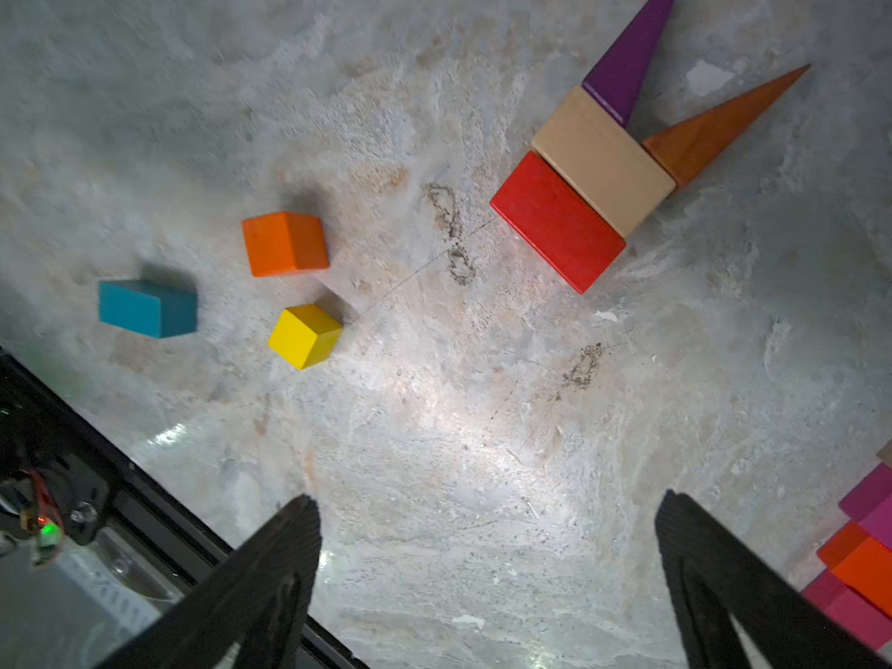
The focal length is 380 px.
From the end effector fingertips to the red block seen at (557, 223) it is 12 cm.
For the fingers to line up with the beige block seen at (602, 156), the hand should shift 5 cm right.
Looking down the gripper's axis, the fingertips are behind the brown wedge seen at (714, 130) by 11 cm.
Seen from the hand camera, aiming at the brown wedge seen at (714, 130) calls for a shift up.
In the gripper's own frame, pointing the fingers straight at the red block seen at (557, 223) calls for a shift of 3 cm right and 5 cm up.
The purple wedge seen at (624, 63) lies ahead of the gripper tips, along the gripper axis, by 13 cm.
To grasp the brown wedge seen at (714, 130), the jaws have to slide right.
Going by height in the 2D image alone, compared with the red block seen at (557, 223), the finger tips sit lower.
